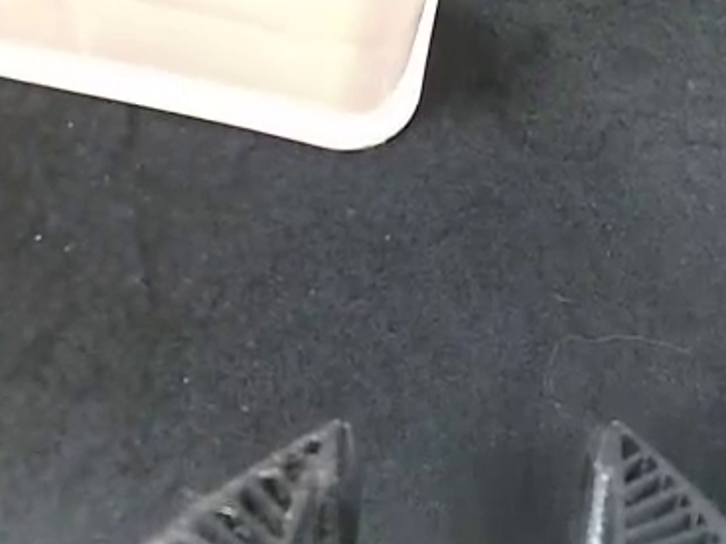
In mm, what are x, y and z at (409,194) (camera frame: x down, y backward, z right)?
(-17, -201, 10)

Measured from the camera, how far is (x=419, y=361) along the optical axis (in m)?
0.187

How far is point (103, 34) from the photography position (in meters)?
0.188

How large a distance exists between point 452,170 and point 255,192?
0.045 meters

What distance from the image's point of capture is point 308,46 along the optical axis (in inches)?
7.03

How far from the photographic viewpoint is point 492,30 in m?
0.218

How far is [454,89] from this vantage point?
0.694ft

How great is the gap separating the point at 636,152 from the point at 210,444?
0.117 meters

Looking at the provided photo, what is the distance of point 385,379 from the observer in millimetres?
185

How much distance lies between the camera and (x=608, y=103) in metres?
0.213

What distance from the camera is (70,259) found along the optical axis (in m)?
0.191

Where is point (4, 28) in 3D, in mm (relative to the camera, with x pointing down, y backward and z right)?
(-50, -192, -74)

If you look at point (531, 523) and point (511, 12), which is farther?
point (511, 12)

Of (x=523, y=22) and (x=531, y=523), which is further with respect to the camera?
(x=523, y=22)

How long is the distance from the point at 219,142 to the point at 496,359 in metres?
0.078

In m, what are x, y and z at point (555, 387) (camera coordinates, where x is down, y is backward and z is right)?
(0.024, -0.186, 0.041)

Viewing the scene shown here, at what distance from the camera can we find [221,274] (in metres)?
0.191

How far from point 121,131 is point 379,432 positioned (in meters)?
0.088

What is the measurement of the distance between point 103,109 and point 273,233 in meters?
0.048
